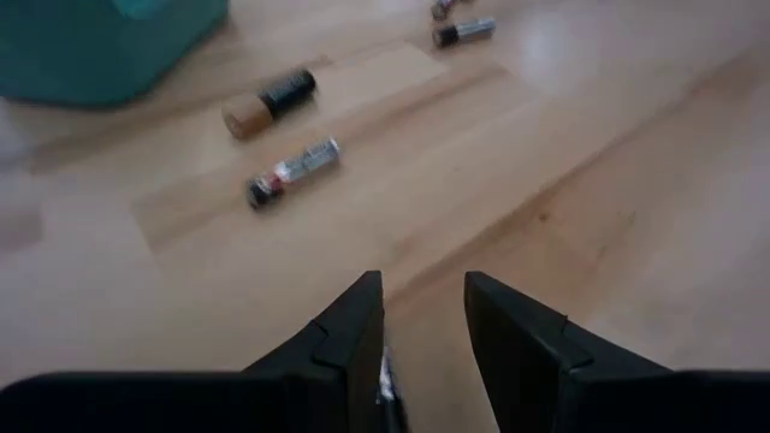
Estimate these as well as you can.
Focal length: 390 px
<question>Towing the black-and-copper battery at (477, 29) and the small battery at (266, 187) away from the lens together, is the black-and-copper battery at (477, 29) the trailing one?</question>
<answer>no</answer>
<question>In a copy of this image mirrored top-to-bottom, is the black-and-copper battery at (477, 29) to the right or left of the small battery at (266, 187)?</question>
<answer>right</answer>
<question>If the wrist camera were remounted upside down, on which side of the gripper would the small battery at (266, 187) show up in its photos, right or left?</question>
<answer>right</answer>
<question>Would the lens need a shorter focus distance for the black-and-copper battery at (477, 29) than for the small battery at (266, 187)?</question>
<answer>no</answer>
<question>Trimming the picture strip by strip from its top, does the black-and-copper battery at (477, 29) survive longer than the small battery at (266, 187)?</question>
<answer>no</answer>
